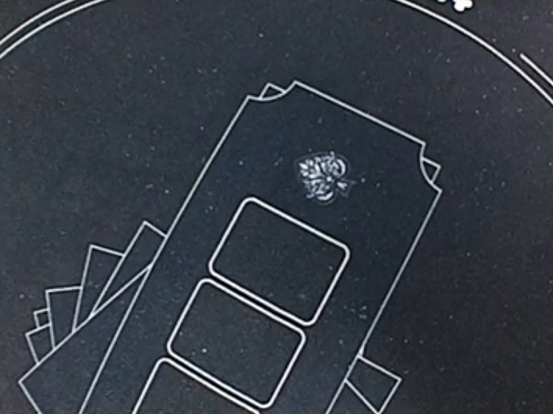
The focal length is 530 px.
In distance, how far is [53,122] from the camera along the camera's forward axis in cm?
22.6

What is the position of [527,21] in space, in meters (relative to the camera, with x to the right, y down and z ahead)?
(0.108, -0.082, 0.203)

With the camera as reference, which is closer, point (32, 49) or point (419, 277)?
point (419, 277)

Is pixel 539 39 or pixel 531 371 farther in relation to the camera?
pixel 539 39

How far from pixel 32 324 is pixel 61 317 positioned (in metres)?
0.016

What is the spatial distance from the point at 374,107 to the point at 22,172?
15.8 cm

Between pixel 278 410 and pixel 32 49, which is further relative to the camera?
pixel 32 49

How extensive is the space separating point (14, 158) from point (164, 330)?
0.348 ft

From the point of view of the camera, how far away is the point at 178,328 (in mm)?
200

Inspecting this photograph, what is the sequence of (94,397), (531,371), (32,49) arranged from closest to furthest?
(531,371)
(94,397)
(32,49)

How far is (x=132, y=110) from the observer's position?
8.69 inches

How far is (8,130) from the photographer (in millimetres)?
229

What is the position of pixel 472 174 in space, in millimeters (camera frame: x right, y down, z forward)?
(75, -13, 194)

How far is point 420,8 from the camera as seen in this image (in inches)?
8.32

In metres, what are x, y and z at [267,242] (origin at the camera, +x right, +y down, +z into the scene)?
(-0.003, 0.014, 0.201)

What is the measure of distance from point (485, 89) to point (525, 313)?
3.60 inches

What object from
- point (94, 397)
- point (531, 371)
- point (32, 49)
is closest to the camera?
point (531, 371)

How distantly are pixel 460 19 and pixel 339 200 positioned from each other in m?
0.095

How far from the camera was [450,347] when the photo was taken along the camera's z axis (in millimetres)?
183

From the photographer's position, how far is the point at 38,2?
0.792 ft

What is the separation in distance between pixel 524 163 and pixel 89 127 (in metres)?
0.183

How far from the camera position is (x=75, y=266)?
0.211 metres

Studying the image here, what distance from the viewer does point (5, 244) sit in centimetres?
21.8
